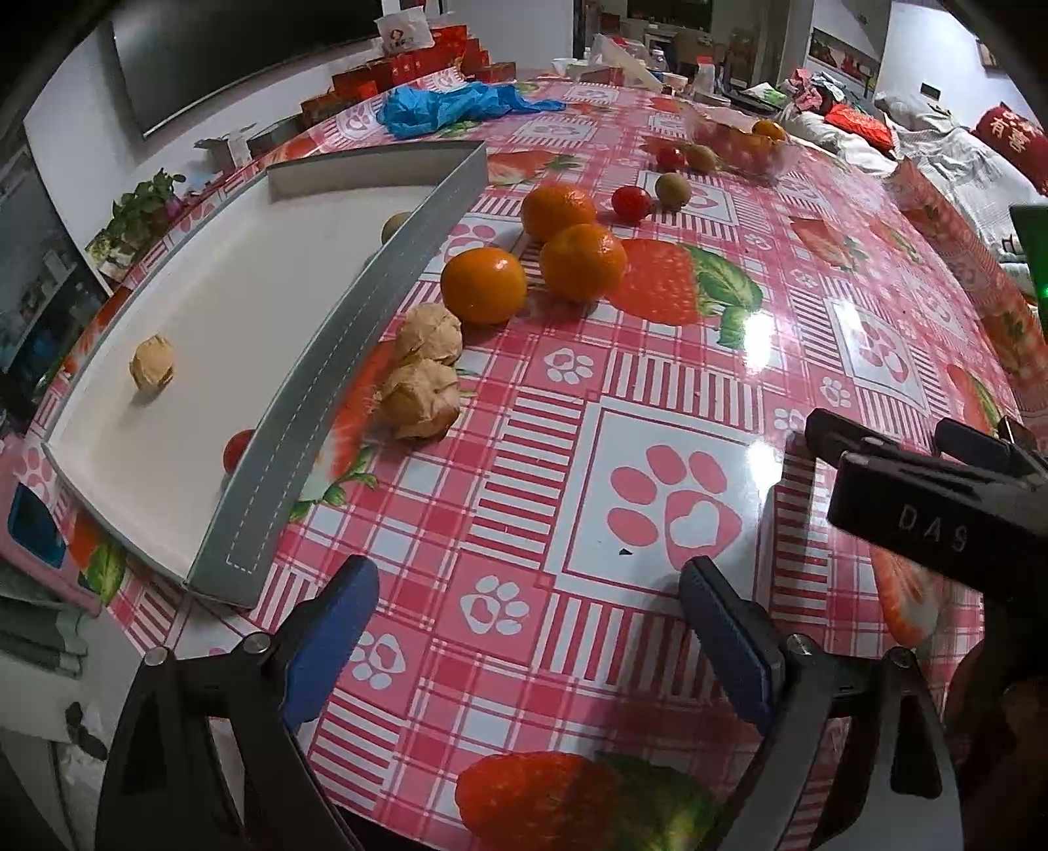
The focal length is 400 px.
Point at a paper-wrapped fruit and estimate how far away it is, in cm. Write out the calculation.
Position in the image: (420, 394)
Opposite edges: (380, 403), (459, 394)
Size in the image = √((459 - 380)² + (403 - 394)²) = 80 px
Actual size ≈ 2.6 cm
Distance = focal length · actual size / size in the image = 400 · 2.6 / 80 = 13.0 cm
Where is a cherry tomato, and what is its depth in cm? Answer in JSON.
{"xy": [230, 450], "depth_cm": 11.5}
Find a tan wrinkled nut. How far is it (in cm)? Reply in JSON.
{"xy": [431, 332], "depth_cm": 13.7}
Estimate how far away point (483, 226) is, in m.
0.210
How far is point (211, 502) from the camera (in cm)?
12.5
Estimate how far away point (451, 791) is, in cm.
8.2
